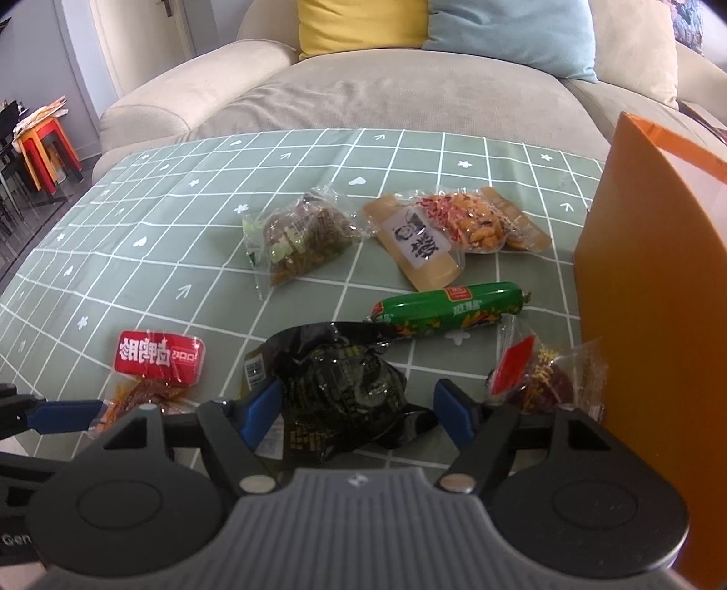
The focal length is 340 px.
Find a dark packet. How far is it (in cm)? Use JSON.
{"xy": [344, 400], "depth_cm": 12.4}
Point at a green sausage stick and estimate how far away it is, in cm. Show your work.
Position in the image: (450, 308)
Endpoints: (446, 288), (452, 329)
Span in pixels = sqrt((452 - 446)**2 + (329 - 288)**2) = 41 px
Real span ~ 2.2 cm
Depth = focal length * real span / span in pixels = 340 * 2.2 / 41 = 18.2 cm
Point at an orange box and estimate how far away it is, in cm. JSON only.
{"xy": [649, 259], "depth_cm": 10.4}
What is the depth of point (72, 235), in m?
0.314
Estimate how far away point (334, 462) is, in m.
0.137
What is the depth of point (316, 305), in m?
0.207
